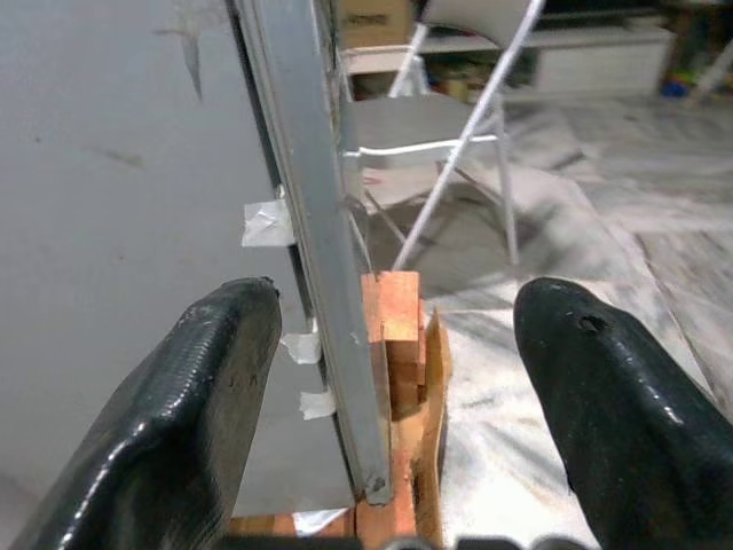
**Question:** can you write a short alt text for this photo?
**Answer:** two black gripper fingers reach toward the edge of a grey panel with bits of tape on it, with a folding chair in the background.

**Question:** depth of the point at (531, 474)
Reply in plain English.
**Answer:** Somewhere near 83.8 centimetres.

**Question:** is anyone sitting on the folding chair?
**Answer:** no, it's empty

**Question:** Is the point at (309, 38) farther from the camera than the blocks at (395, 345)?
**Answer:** Nope.

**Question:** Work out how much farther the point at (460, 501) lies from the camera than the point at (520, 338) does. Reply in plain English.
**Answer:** Depth difference is 71.2 centimetres.

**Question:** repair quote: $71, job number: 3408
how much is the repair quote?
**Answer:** the repair quote is $71.

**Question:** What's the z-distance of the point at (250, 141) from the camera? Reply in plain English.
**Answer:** 27.4 centimetres, roughly.

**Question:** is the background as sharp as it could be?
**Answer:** no, the background looks soft and a bit blurry.

